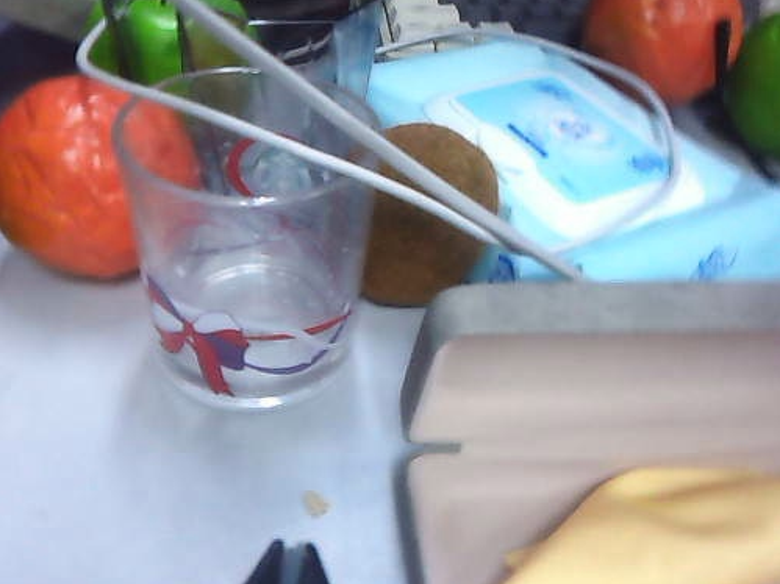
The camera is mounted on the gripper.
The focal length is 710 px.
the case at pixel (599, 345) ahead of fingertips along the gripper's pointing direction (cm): 8.3
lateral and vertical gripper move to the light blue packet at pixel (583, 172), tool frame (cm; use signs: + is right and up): (9.9, -2.9)
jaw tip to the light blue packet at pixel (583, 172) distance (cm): 23.8
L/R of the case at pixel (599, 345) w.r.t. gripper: right
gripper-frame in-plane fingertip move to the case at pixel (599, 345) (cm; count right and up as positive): (6.8, -2.5)
